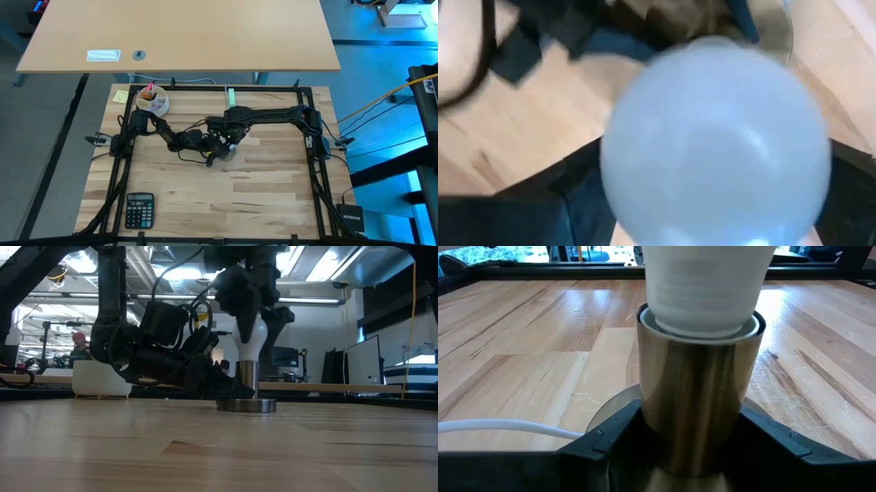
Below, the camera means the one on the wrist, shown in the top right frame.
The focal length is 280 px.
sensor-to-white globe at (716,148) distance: 63 mm.
